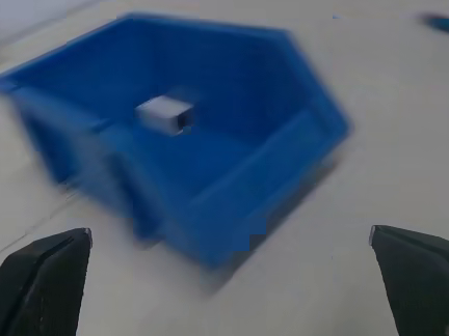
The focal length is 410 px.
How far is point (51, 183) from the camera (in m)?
0.291
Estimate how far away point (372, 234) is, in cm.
10.1
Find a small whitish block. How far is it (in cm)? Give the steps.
Location: (165, 114)
Endpoints: (159, 130), (169, 96)
Apparent size = sqrt((169 - 159)^2 + (130 - 96)^2) = 35 px
Real size: about 2.8 cm
Distance from the camera = focal length * real size / apparent size = 410 * 2.8 / 35 = 32.8 cm
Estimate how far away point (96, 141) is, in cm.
18.0
